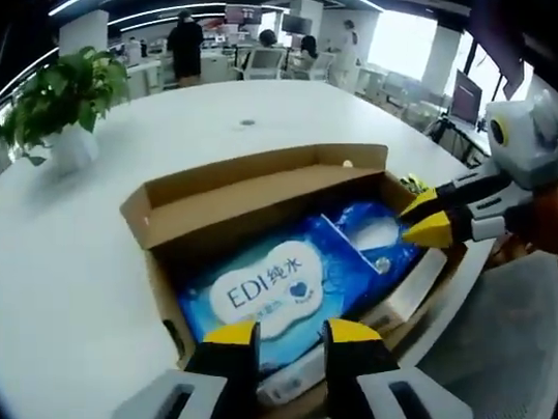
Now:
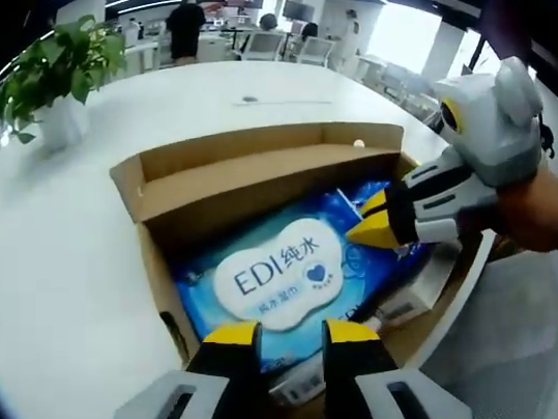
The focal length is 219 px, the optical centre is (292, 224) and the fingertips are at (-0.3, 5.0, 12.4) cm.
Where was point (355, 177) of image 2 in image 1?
[342, 199]
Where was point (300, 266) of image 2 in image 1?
[284, 283]
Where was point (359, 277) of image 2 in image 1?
[339, 292]
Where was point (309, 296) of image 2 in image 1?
[291, 309]
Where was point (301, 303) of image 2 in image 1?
[285, 315]
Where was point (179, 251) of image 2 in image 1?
[180, 271]
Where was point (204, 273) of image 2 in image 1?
[202, 289]
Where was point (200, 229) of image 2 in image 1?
[198, 253]
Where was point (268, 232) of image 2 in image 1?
[257, 254]
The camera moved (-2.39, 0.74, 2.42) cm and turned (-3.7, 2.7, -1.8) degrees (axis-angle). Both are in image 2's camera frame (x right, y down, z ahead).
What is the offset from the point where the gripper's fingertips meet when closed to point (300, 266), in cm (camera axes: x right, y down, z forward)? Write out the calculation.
Match in image 1: (284, 283)
Lens distortion: small
With the camera's turn undone = (284, 283) rotated by (3.7, -2.7, 1.8) degrees = (272, 268)
Shift in x = 272 - 300 = -28 px
Pixels from centre = 272 - 292 = -20 px
Depth = (focal length · move right - pixels from centre · move ahead) / shift = (219 · (-2.39) - (-20) · 2.42) / (-28) = (-523.41 - (-48.4)) / (-28) = -475.01 / (-28) = 17.0 cm
Right of the camera = (x - centre x) · depth / focal length = (300 - 292) · 17.0 / 219 = 0.6 cm
Down from the camera = (y - centre y) · depth / focal length = (266 - 224) · 17.0 / 219 = 3.3 cm
From the fingertips = (right, down, depth) - fingertips = (0.6, 3.3, 17.0) - (-0.3, 5.0, 12.4) = (0.9, -1.7, 4.6) cm
If I closed now, would that point be between the fingertips? no
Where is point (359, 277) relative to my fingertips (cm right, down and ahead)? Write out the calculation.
Match in image 1: (339, 292)
Lens distortion: small
With the camera's turn undone = (339, 292) rotated by (3.7, -2.7, 1.8) degrees = (326, 278)
Shift in x = 326 - 359 = -33 px
Pixels from centre = 326 - 292 = 34 px
Depth = (focal length · move right - pixels from centre · move ahead) / shift = (219 · (-2.39) - 34 · 2.42) / (-33) = (-523.41 - 82.28) / (-33) = -605.69 / (-33) = 18.4 cm
Right of the camera ≈ 5.9 cm
Down from the camera ≈ 4.7 cm
From the fingertips = (right, down, depth) - fingertips = (5.9, 4.7, 18.4) - (-0.3, 5.0, 12.4) = (6.2, -0.3, 6.0) cm
If I closed now, would that point be between the fingertips? no
